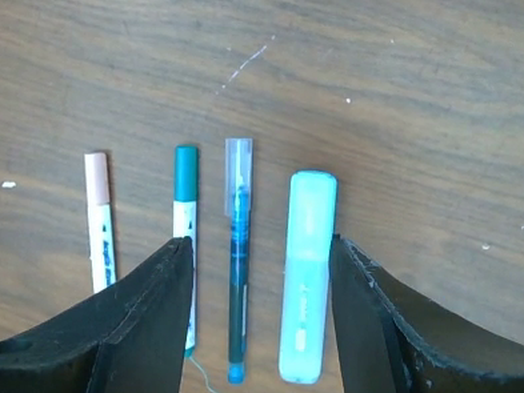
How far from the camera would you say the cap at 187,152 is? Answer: Roughly 28.6 cm from the viewpoint.
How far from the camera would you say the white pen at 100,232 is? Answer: Roughly 30.1 cm from the viewpoint.
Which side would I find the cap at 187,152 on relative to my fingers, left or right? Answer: Left, as far as I can tell.
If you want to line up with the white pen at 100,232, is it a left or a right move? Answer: Hmm, left.
